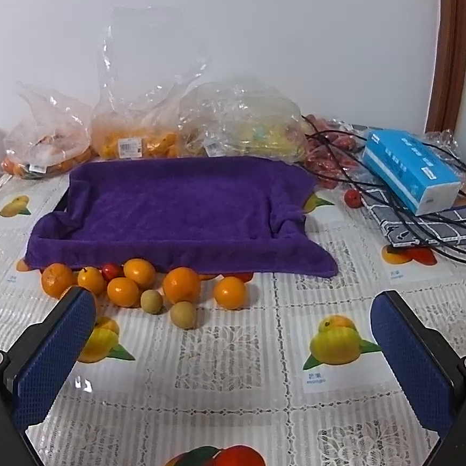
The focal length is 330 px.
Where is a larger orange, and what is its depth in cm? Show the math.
Pixel: (179, 283)
Endpoints: (162, 286), (200, 283)
Size in the image = √((200 - 162)² + (286 - 283)²) = 38 px
Physical size ≈ 4.0 cm
Distance from the camera = focal length · physical size / size in the image = 330 · 4.0 / 38 = 34.7 cm
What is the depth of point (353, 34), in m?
0.582
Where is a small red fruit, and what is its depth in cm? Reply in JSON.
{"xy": [353, 198], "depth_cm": 46.7}
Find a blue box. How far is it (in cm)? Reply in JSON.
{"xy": [409, 167], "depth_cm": 42.8}
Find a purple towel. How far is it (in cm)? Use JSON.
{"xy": [227, 213], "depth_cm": 46.6}
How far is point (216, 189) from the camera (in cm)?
51.7
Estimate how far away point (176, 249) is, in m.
0.370
